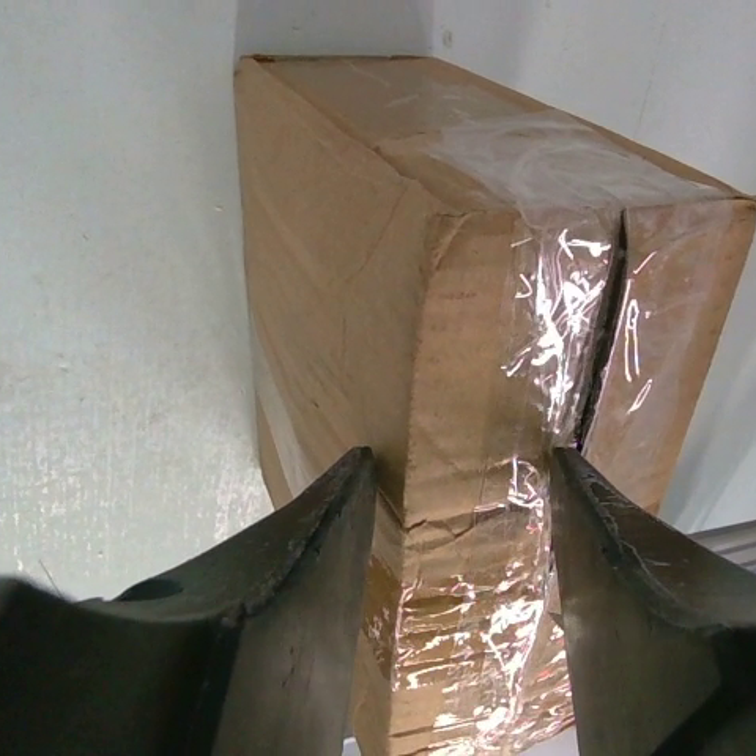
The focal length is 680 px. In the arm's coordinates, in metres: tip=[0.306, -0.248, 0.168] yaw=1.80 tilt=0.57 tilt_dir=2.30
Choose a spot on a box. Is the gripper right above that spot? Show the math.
Box: pixel (498, 255)
Spot straight below the gripper: (461, 459)
Gap right in the image ≈ 0.003 m
Gap up in the image ≈ 0.052 m
Image right, in the arm's axes = (cos(yaw), sin(yaw)) = (cos(1.80), sin(1.80)) = (-0.227, 0.974)
Image up, in the arm's axes = (-sin(yaw), cos(yaw)) = (-0.974, -0.227)
Move = gap right · image right + gap up · image up = 0.003 · (-0.227, 0.974) + 0.052 · (-0.974, -0.227) = (-0.051, -0.009) m
Target = tip + move = (0.306, -0.248) + (-0.051, -0.009) = (0.255, -0.257) m
Distance to move = √((-0.051)² + (-0.009)²) = 0.052 m
Lined up (within 0.02 m)? 0.052 ≥ 0.02, so no
